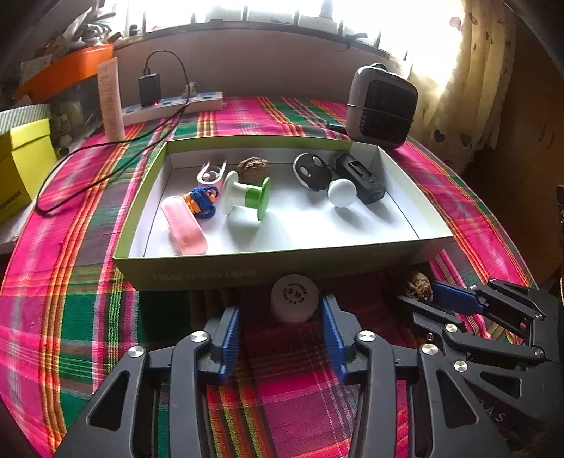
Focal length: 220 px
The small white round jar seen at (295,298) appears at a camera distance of 11.7 cm.
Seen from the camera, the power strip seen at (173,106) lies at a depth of 31.3 cm.
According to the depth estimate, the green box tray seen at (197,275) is 11.1 cm from the camera.
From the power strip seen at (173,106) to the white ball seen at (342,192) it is 35.6 cm.
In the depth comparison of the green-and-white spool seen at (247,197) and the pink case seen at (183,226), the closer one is the pink case.
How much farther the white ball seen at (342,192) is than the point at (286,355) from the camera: 7.1 cm.
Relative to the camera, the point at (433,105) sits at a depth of 52.5 cm.
